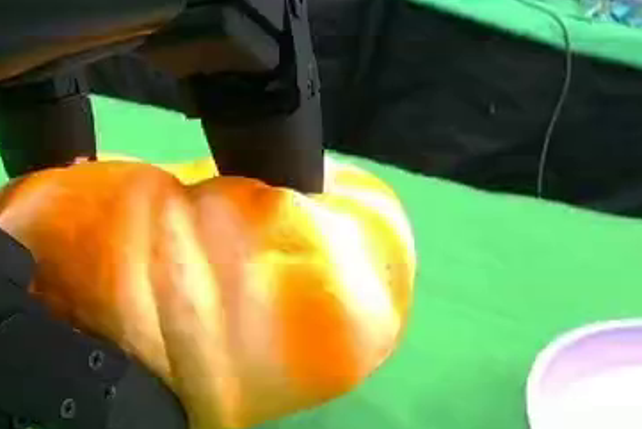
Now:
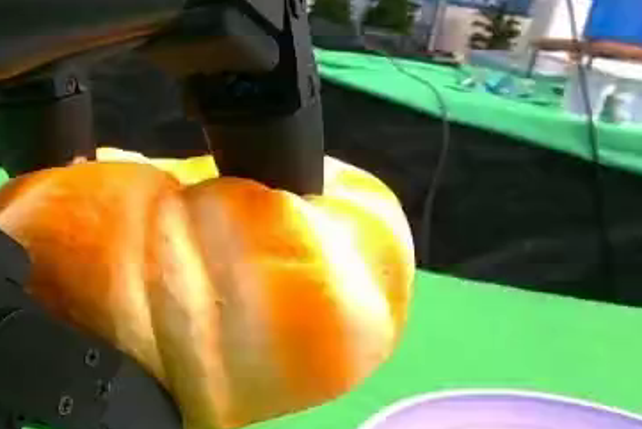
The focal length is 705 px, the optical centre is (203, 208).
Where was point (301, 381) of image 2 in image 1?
moved
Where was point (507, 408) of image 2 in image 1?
out of view
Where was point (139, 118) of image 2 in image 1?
hidden
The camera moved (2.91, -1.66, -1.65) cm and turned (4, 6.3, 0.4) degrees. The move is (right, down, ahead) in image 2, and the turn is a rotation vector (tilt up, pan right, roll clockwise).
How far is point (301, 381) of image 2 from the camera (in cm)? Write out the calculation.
Match in image 1: it moved, so can't triangulate
Estimated depth ≈ 12.7 cm
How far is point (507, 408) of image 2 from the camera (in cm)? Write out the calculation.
Match in image 1: out of view, so can't triangulate
Estimated depth ≈ 26.8 cm
